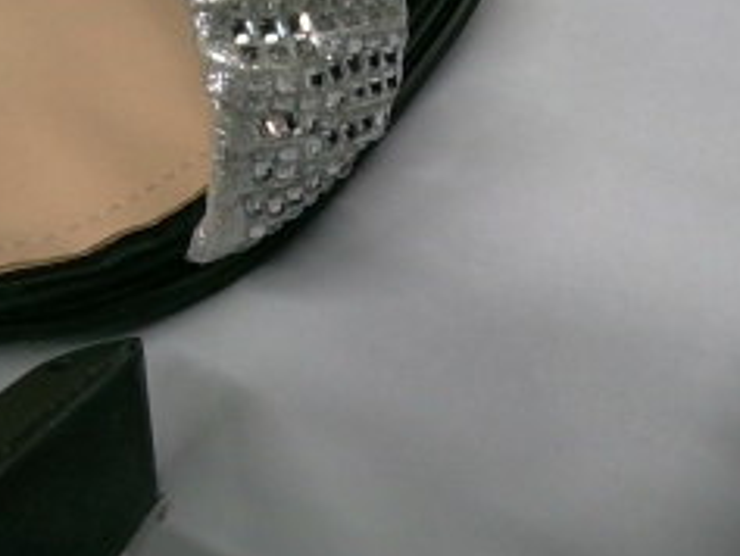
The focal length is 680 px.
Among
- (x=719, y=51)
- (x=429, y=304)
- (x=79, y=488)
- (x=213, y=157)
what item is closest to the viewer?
(x=79, y=488)

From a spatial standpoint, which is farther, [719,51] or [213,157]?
[719,51]

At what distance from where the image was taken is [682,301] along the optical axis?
0.109 metres

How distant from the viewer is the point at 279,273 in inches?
4.56

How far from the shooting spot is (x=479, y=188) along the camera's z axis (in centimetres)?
12.2

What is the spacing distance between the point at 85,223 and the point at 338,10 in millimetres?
46

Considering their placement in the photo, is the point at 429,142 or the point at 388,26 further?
the point at 429,142

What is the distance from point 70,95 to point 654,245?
0.327 feet

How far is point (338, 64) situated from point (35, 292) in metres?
0.051

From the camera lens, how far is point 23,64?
0.118m

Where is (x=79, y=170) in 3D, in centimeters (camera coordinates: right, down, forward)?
(-4.3, -1.6, 10.4)

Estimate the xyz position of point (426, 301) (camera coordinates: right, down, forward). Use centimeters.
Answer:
(0.9, 0.4, 11.2)

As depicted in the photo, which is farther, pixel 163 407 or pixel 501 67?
pixel 501 67

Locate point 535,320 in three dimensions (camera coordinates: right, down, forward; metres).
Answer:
(0.027, 0.007, 0.109)

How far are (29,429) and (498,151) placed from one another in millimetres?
91

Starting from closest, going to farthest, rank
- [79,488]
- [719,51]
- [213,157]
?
[79,488]
[213,157]
[719,51]

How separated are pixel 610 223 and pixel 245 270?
0.207ft

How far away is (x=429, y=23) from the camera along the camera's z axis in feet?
0.426

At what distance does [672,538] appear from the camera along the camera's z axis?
3.60 inches

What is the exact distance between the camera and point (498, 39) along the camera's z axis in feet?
0.456

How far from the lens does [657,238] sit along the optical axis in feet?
0.376

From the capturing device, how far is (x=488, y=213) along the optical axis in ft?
0.391

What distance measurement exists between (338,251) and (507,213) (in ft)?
0.099
